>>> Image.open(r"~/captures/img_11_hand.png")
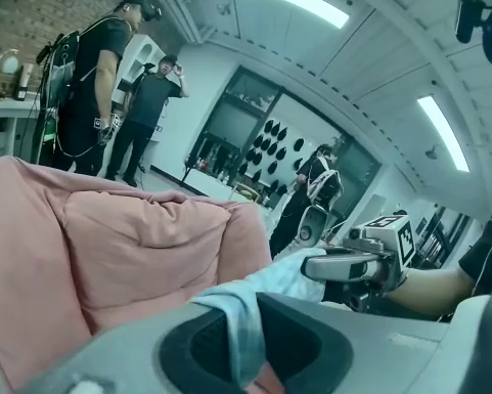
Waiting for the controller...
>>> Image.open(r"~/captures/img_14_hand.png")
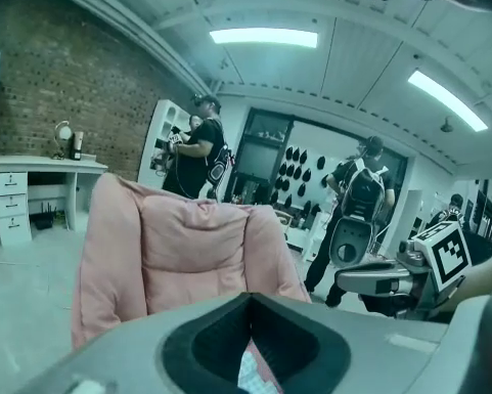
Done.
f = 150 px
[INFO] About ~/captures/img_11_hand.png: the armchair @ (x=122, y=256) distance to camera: 7.9 in
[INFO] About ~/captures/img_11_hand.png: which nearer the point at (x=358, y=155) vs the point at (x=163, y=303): The point at (x=163, y=303)
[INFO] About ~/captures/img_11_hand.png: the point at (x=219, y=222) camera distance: 15.7 in
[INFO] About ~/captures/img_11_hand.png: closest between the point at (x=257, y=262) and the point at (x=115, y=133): The point at (x=257, y=262)
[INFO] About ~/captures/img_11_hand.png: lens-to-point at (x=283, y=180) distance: 117.3 in
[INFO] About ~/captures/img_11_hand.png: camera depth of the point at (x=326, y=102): 91.0 in
